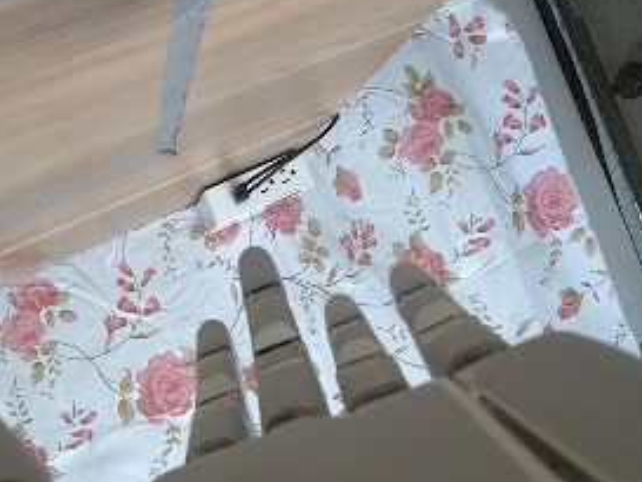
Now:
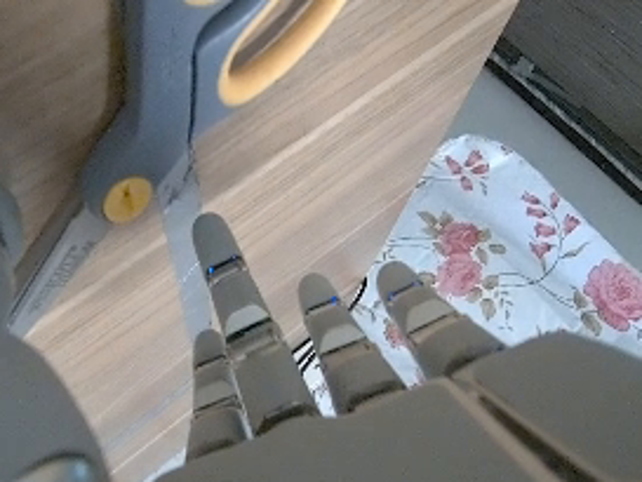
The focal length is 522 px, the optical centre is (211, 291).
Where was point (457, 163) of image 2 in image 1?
[458, 24]
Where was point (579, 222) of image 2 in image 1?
[545, 124]
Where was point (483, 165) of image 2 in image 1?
[481, 36]
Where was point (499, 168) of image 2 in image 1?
[495, 44]
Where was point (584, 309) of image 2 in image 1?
[517, 206]
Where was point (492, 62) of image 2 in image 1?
out of view
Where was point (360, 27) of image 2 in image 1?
out of view
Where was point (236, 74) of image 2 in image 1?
out of view
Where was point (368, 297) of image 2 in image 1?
[329, 139]
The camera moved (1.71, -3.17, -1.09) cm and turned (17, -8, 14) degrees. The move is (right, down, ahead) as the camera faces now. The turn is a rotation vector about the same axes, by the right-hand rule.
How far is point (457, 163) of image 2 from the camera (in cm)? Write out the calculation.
Same point in image 1: (458, 24)
Lens distortion: small, but non-square pixels can throw off triangulation
Depth ≈ 73.8 cm
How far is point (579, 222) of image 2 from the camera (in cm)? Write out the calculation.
Same point in image 1: (545, 124)
Lens distortion: small, but non-square pixels can throw off triangulation
Depth ≈ 70.1 cm
